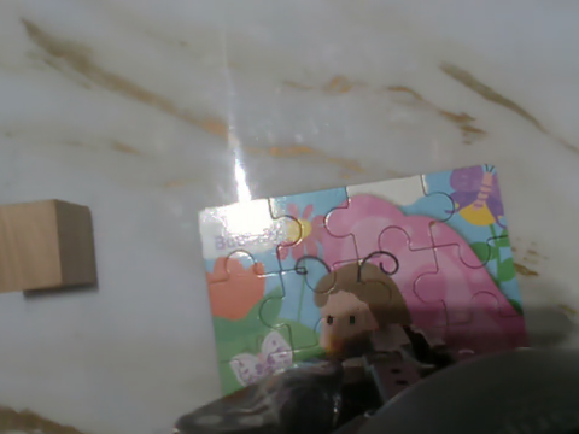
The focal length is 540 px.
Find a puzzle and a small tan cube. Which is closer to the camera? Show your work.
Puzzle: pixel (338, 263), depth ≈ 23.4 cm
Small tan cube: pixel (34, 248), depth ≈ 20.5 cm
Compare the depths: 20.5 < 23.4
Closer: small tan cube
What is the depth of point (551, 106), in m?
0.24
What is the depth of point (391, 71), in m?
0.24
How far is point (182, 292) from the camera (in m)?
0.23
